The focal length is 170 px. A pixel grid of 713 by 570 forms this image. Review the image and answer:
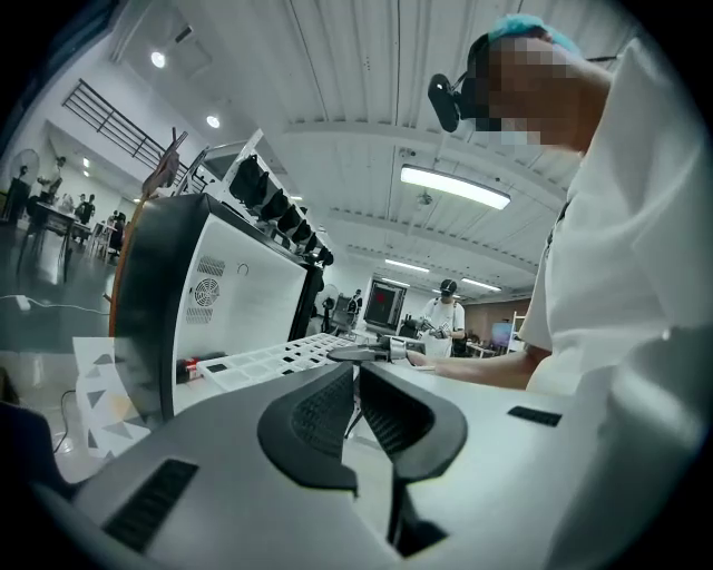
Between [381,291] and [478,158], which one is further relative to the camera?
[381,291]

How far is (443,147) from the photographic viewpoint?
113.4cm

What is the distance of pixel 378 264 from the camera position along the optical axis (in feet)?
14.373

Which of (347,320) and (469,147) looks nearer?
(469,147)

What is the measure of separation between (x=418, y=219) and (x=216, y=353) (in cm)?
313.4

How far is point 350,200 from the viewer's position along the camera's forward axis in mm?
2774

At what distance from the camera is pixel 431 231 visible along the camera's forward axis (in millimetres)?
2981

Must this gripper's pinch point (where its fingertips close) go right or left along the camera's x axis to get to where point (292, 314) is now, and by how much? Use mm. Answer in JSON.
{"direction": "left", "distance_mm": 210}

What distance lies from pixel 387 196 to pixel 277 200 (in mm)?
1854

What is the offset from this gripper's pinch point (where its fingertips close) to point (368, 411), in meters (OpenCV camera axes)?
(0.000, 0.029, -0.016)

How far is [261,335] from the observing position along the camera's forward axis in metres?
0.519

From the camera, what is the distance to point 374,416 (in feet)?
0.288

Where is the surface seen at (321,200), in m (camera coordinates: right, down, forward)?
(-0.641, -1.604, 2.970)

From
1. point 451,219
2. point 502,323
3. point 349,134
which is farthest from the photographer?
point 502,323

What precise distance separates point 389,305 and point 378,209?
12.573ft

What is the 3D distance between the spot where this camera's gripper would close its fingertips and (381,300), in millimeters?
5942

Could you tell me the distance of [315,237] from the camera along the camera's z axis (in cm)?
186.7

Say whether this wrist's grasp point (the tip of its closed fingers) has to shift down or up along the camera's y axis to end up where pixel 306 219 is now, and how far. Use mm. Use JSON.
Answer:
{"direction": "up", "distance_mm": 710}

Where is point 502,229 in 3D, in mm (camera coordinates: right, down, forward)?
(2396, -898, 2140)

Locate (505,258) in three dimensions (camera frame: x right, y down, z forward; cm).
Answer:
(309.0, -54.2, 277.2)

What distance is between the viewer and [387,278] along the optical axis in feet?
15.599

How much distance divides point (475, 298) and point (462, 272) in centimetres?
123.0

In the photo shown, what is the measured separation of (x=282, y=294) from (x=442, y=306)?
1.704 meters

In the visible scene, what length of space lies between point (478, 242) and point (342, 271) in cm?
317.2

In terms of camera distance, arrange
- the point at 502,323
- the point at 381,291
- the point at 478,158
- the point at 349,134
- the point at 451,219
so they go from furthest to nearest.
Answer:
the point at 381,291 → the point at 502,323 → the point at 451,219 → the point at 349,134 → the point at 478,158

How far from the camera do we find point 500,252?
2.786 metres

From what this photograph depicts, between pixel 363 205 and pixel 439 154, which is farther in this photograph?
pixel 363 205
